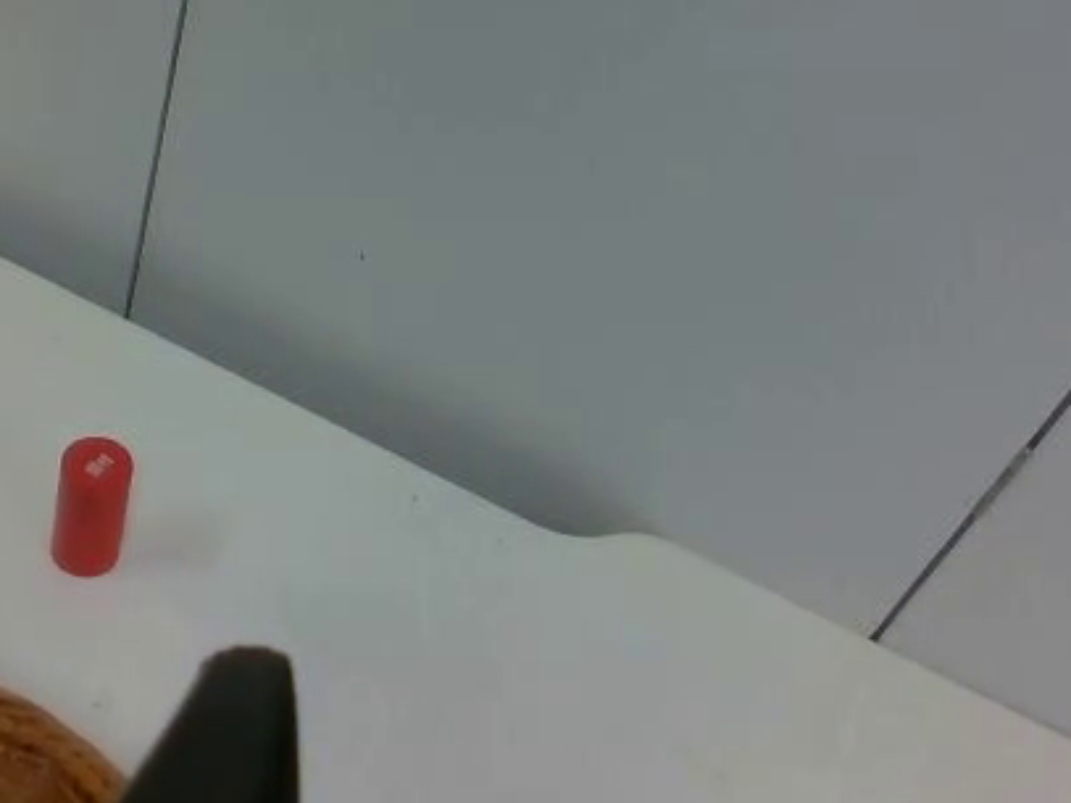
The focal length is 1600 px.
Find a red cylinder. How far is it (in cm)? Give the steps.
Pixel: (93, 491)
Edge pixels: (58, 501), (126, 511)
Size in the image = sqrt((126 - 58)^2 + (511 - 501)^2) = 69 px
Actual size ≈ 2.7 cm
Distance = focal length * actual size / size in the image = 1600 * 2.7 / 69 = 62.6 cm
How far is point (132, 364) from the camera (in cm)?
78.7
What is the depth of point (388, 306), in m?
0.722
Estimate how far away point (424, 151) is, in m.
0.659
